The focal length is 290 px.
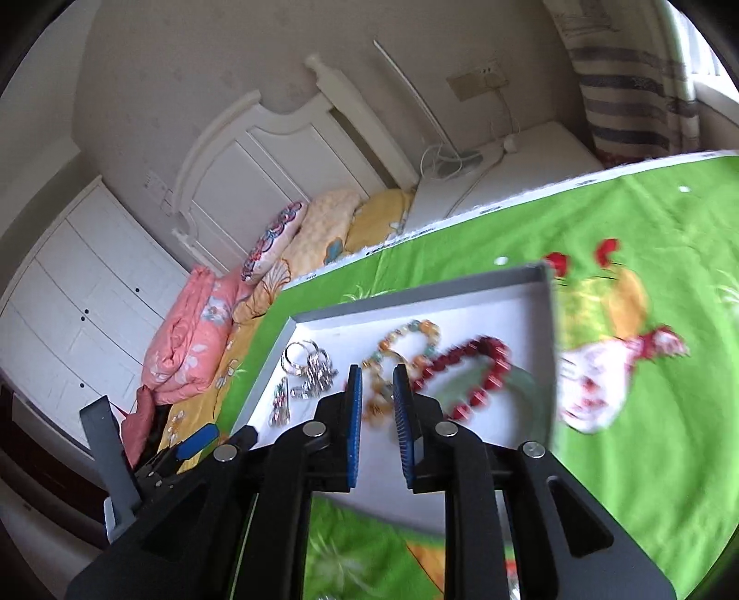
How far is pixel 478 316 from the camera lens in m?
0.209

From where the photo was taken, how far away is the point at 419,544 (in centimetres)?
12.3

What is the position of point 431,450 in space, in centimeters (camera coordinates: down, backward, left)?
(4.1, -7.1, -1.7)

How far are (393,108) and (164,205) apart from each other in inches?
62.87

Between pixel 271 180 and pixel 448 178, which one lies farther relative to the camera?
pixel 271 180

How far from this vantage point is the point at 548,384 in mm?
127

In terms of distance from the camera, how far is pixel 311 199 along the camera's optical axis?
110.5cm

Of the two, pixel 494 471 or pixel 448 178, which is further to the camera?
pixel 448 178

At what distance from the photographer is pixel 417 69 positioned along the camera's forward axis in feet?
2.079

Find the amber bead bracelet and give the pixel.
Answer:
(407, 341)

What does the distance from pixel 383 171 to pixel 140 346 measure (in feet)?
6.752

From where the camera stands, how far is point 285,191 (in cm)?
110.3

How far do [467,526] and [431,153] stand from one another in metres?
0.945

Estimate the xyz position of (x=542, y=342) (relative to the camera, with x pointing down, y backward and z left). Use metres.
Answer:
(0.024, -0.160, -0.110)

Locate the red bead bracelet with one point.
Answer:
[480, 369]

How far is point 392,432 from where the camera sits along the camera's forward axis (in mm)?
191

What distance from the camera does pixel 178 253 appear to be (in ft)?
5.975

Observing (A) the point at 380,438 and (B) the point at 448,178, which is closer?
(A) the point at 380,438

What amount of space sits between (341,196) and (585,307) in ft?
3.165
